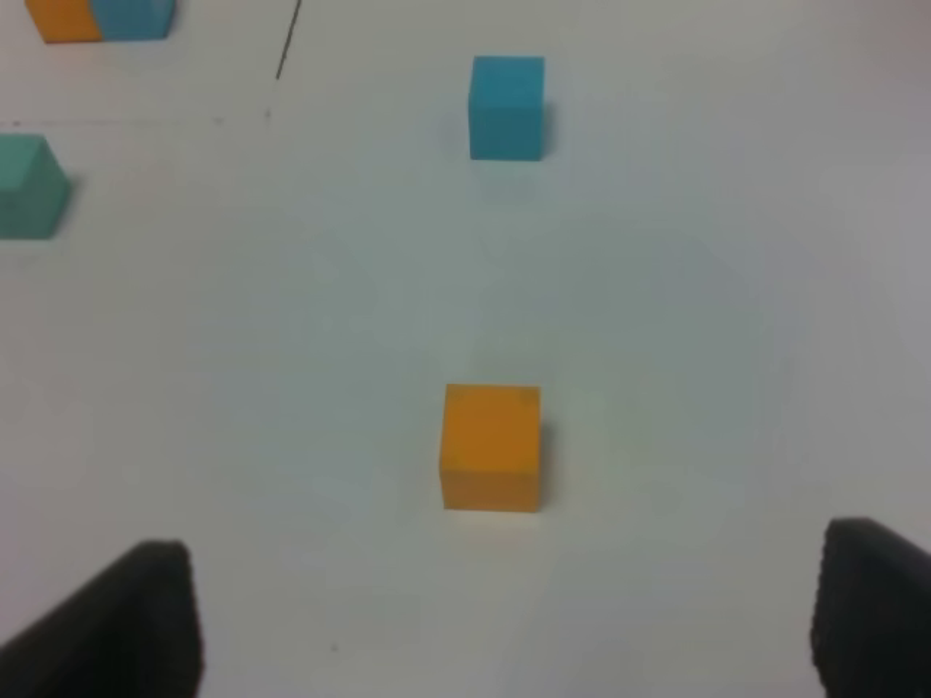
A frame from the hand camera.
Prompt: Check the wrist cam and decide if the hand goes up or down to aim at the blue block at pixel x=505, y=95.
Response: up

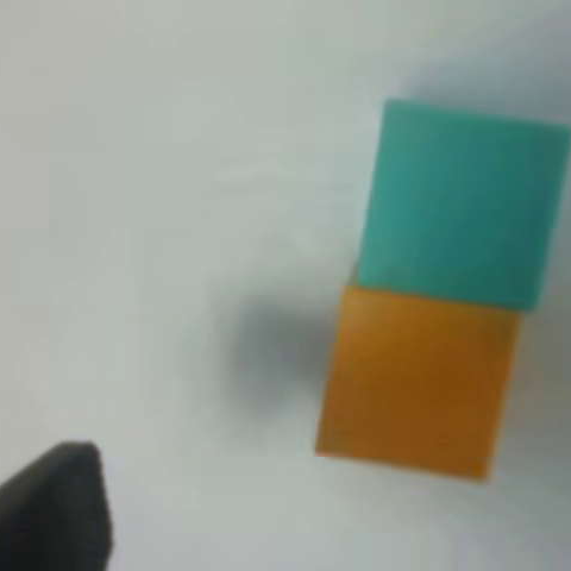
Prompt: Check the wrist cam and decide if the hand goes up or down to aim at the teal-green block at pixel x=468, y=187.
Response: up

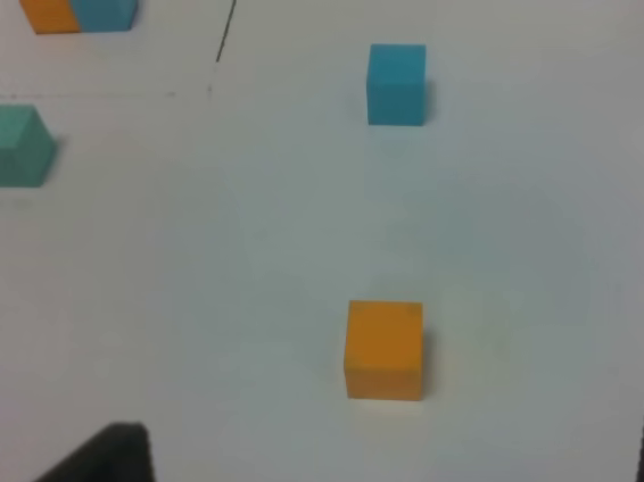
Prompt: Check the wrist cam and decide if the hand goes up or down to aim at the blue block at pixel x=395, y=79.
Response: up

